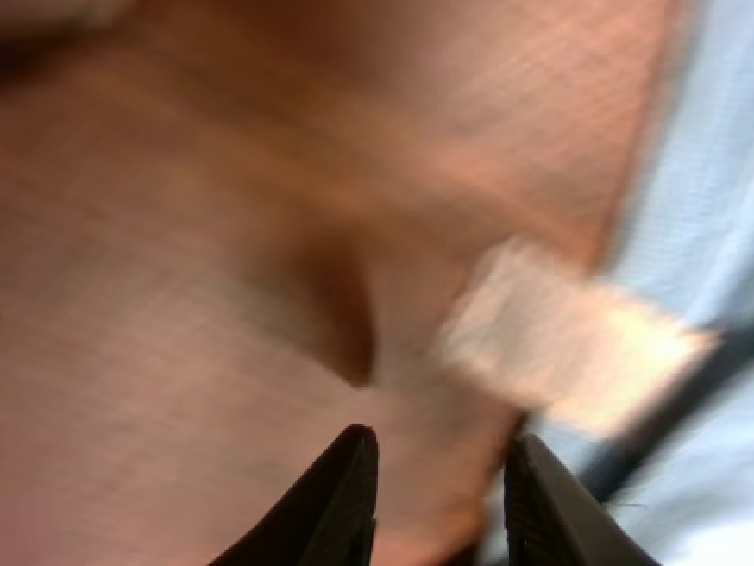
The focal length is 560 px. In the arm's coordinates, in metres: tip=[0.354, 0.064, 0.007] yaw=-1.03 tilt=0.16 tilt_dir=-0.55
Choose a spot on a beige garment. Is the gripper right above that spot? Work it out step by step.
Beige garment: pixel (556, 340)
Where the gripper would land: (429, 397)
Offset right in the picture ~ 0.024 m
Offset up in the picture ~ 0.011 m
Picture right, in the arm's axes = (cos(yaw), sin(yaw)) = (cos(-1.03), sin(-1.03)) = (0.515, -0.857)
Picture up, in the arm's axes = (-sin(yaw), cos(yaw)) = (0.857, 0.515)
Move = offset right * picture right + offset up * picture up = 0.024 * (0.515, -0.857) + 0.011 * (0.857, 0.515) = (0.022, -0.015) m
New position = tip + move = (0.354, 0.064) + (0.022, -0.015) = (0.376, 0.049) m
Length of the move = sqrt(0.022**2 + (-0.015)**2) = 0.027 m
Lined up (within 0.02 m)? 0.027 >= 0.02, so no
